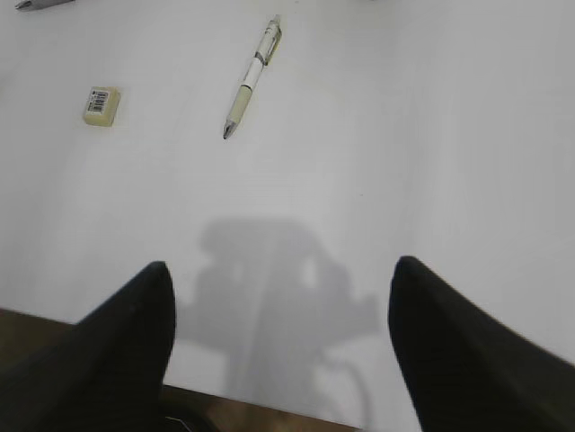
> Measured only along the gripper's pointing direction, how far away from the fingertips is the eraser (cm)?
27.0
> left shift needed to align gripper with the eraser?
Yes
